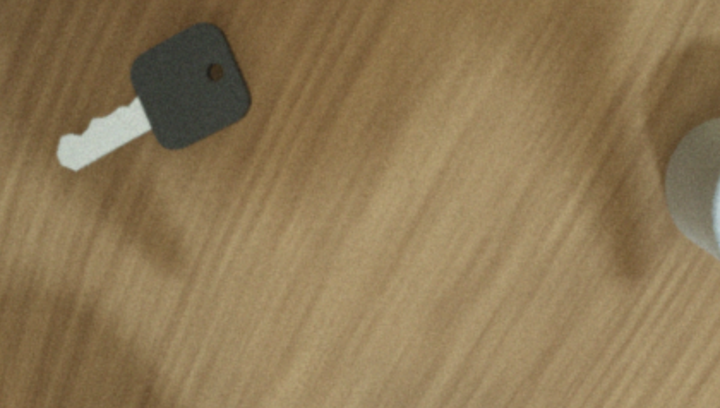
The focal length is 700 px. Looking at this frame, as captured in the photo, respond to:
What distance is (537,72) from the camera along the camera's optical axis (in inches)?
5.52

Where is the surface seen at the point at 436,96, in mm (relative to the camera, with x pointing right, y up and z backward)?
(16, 22, -143)

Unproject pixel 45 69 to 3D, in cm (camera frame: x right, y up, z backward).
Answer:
(-7.4, 3.3, -15.2)

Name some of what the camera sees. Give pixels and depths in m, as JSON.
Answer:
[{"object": "key", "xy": [170, 98], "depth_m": 0.147}]

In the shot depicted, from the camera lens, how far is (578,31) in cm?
13.8

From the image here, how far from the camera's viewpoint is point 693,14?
13.4 cm

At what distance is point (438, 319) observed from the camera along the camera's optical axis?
152mm

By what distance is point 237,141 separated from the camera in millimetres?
150

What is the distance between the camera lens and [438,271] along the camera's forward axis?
15.0 cm

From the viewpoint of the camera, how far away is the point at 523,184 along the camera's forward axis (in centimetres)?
14.4

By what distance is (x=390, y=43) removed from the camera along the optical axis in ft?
0.468
